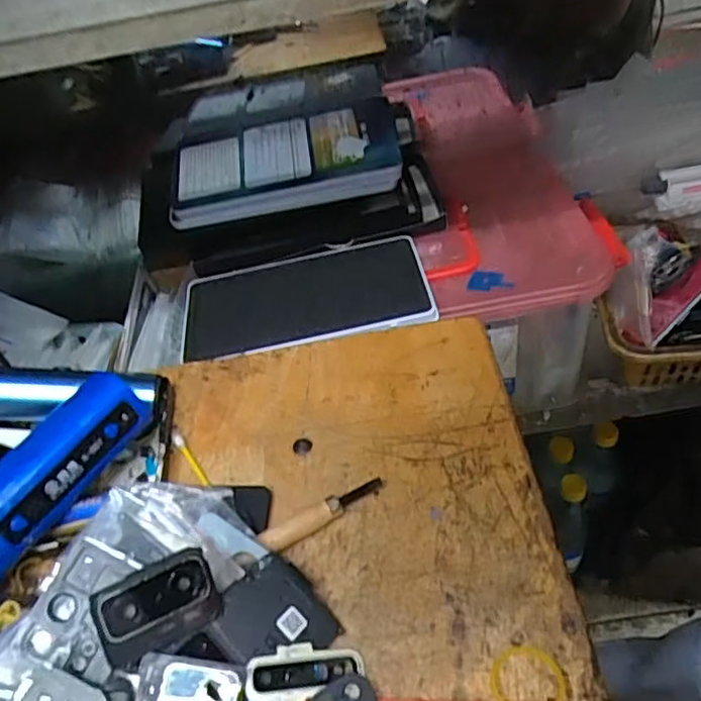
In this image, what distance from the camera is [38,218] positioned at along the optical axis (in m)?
0.685

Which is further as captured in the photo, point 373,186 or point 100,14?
point 373,186

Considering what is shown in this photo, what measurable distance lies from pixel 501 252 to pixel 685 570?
57.1 centimetres

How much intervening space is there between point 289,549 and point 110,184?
603mm

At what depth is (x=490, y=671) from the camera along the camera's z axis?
0.839 ft

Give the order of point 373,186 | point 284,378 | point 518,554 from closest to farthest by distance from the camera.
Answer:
point 518,554 → point 284,378 → point 373,186

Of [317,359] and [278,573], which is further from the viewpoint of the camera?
[317,359]

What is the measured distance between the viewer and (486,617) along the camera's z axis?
0.271 meters

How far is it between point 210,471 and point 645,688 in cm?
25.0

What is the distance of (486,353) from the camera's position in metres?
0.380

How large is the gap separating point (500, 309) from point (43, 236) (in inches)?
18.91

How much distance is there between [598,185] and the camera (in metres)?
0.545

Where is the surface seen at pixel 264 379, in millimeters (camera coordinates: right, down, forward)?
(-52, 17, 390)

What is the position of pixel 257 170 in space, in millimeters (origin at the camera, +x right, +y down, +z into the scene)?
(-70, -135, 481)

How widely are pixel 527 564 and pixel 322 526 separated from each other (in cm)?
9.6

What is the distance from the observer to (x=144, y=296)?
1.937 ft

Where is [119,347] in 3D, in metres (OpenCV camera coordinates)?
(-0.197, -0.002, 0.546)

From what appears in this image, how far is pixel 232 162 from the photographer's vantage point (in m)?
0.487

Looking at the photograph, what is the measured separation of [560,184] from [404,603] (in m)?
0.387

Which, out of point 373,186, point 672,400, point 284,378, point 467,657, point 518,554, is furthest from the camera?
point 672,400

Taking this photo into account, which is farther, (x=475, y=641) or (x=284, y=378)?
(x=284, y=378)

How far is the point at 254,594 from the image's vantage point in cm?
27.1

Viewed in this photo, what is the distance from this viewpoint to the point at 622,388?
0.566 m
